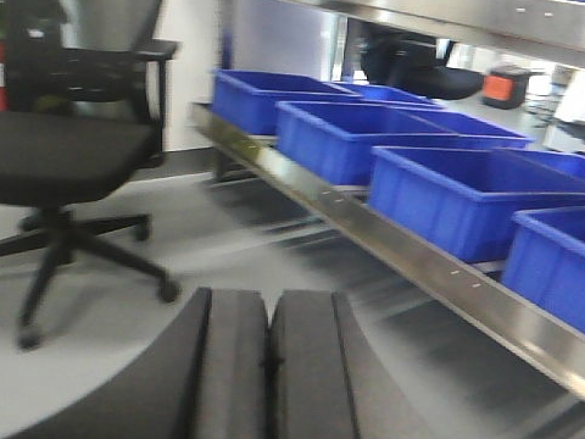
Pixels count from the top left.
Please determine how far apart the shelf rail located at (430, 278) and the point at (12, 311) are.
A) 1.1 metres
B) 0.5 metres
A) 1.1 metres
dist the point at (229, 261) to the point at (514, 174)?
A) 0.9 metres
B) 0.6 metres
A) 0.9 metres
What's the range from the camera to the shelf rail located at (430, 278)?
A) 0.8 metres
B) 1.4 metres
B) 1.4 metres
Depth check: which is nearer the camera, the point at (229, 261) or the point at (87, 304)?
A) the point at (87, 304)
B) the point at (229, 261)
A) the point at (87, 304)
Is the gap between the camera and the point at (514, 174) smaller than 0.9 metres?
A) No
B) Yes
A) No
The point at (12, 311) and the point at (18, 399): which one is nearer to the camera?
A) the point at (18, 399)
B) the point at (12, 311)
A) the point at (18, 399)
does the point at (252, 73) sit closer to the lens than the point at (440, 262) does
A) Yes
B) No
B) No
